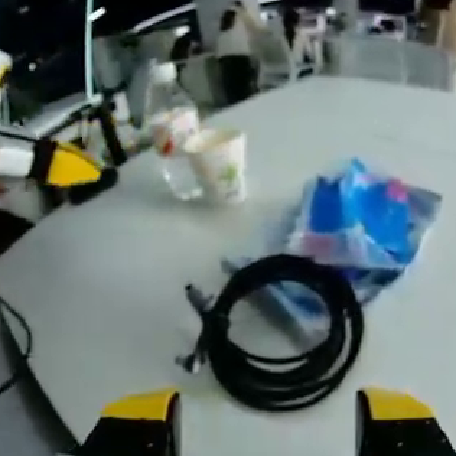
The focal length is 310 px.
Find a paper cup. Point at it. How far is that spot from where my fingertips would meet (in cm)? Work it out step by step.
Where the fingertips would meet: pixel (284, 381), depth ≈ 12.8 cm
Paper cup: pixel (217, 152), depth ≈ 30.7 cm
Forward = object depth - fingertip depth = 30.7 - 12.8 = 17.9 cm
Right of the fingertips ≈ -5.5 cm
Down from the fingertips ≈ -16.5 cm
Distance = sqrt(forward^2 + right^2 + down^2) = sqrt(17.9^2 + (-5.5)^2 + (-16.5)^2) = 25.0 cm
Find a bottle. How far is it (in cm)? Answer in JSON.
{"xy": [172, 116], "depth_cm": 31.6}
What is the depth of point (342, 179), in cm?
29.3
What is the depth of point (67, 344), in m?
0.23
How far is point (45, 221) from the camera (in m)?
0.43
